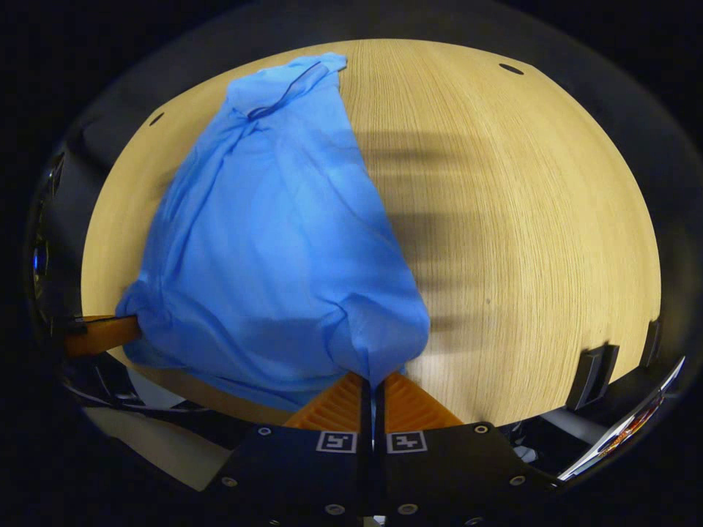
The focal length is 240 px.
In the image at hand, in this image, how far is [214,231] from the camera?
189 mm

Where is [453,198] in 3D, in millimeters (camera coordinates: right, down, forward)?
(81, -60, 169)

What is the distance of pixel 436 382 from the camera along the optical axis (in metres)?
0.145

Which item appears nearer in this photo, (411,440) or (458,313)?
(411,440)

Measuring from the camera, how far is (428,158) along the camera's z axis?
0.181 meters

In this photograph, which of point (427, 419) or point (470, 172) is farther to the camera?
point (470, 172)

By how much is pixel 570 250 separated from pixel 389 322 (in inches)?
7.15

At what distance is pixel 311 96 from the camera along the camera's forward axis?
0.211 meters

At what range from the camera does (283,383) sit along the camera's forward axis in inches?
6.07

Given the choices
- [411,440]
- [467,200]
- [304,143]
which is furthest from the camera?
[304,143]

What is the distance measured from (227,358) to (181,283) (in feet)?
0.312

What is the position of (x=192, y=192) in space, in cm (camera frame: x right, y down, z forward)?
(-16.9, -8.5, 19.5)

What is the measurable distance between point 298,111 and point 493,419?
1.290 feet

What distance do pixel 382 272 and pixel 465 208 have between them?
3.55 inches

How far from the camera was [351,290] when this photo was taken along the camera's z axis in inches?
6.22

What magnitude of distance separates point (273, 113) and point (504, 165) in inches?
9.89

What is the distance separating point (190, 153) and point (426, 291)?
0.303 metres

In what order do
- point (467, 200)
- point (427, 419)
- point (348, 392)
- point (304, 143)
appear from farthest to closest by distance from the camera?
point (304, 143) > point (467, 200) > point (348, 392) > point (427, 419)

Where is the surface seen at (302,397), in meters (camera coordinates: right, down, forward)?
(-0.040, 0.117, 0.152)

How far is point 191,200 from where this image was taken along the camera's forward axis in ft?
0.635

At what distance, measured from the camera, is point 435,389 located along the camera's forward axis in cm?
14.4

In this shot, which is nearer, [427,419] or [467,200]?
[427,419]

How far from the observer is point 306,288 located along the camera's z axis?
167 millimetres
